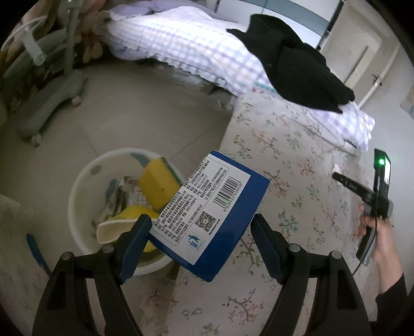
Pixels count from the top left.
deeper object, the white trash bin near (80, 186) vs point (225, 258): the white trash bin near (80, 186)
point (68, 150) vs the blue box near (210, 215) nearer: the blue box near (210, 215)
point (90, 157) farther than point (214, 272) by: 16.3 inches
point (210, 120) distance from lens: 28.8 inches
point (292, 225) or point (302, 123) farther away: point (302, 123)
